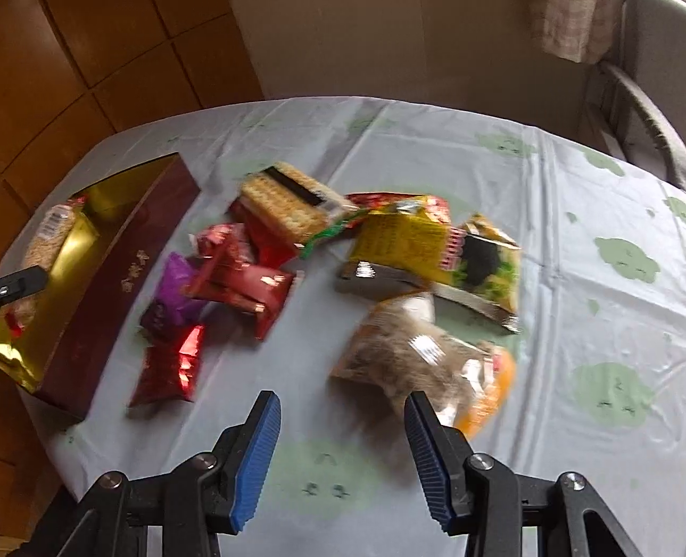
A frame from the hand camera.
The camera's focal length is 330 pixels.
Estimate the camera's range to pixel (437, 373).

5.5 inches

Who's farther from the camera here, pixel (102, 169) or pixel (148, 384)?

pixel (102, 169)

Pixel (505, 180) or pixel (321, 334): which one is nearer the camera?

pixel (321, 334)

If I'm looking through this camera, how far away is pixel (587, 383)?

5.9 inches

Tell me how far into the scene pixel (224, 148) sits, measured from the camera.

15.0 inches

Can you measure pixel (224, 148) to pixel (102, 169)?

15.3 inches

